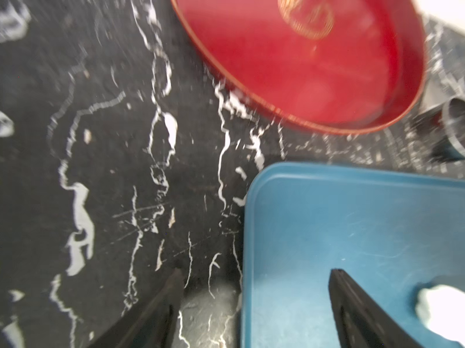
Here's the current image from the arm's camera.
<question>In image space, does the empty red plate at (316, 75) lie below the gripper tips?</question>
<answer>no</answer>
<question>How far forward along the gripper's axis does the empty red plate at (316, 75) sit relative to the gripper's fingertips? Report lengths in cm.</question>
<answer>16.5</answer>
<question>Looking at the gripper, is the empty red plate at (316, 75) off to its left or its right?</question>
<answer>right</answer>
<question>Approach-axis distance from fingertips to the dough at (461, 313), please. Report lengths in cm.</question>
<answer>3.5</answer>
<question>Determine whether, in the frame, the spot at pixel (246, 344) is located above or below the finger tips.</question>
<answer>below</answer>
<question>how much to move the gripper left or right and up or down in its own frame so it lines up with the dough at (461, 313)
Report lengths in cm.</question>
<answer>17.7 right, 9.3 down</answer>
